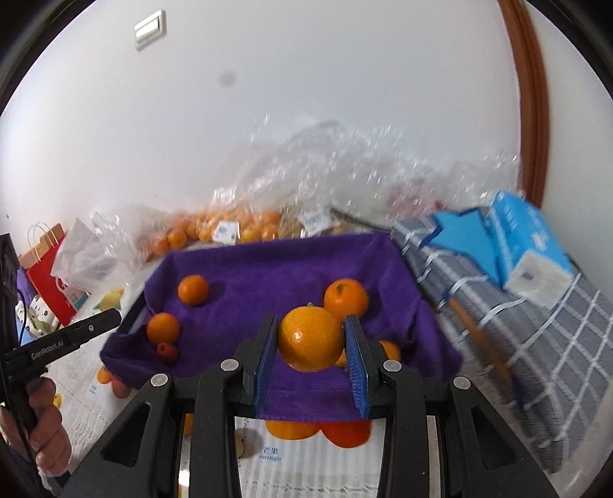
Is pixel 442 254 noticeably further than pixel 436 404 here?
Yes

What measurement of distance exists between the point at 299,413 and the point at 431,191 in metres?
0.373

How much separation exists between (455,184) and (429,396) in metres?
0.420

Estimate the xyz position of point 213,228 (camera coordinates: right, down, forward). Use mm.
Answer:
(-179, -59, 404)

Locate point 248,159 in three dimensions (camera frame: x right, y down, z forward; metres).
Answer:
(-0.120, -0.194, 0.410)

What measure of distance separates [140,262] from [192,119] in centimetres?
30.5

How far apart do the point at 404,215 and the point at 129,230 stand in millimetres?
433

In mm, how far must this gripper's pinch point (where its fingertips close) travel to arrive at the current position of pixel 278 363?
91

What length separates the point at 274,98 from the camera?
351 mm

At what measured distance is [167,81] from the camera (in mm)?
314

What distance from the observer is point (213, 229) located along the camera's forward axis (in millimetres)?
402

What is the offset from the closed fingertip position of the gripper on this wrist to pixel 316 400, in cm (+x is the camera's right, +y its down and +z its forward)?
(0.2, 5.6, 0.8)

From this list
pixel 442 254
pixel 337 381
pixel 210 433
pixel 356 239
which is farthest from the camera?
pixel 356 239

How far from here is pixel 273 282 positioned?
29.1 cm

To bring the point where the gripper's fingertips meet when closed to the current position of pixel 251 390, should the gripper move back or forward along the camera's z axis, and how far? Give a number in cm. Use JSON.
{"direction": "back", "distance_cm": 6.1}

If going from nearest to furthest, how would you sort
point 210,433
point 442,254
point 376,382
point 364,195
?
1. point 210,433
2. point 376,382
3. point 442,254
4. point 364,195

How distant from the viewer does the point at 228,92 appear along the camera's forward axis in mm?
341

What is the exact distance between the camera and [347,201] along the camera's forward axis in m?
0.363

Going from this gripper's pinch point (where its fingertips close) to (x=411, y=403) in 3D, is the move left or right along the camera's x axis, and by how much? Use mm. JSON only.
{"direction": "right", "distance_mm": 29}

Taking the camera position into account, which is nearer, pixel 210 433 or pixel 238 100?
pixel 210 433

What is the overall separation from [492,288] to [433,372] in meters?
0.111

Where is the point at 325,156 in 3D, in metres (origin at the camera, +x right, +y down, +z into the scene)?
(0.025, -0.181, 0.380)

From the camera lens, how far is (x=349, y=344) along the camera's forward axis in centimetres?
10.0

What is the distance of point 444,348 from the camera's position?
0.550ft

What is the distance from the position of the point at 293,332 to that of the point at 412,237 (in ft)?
0.625

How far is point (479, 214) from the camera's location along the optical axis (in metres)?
0.287
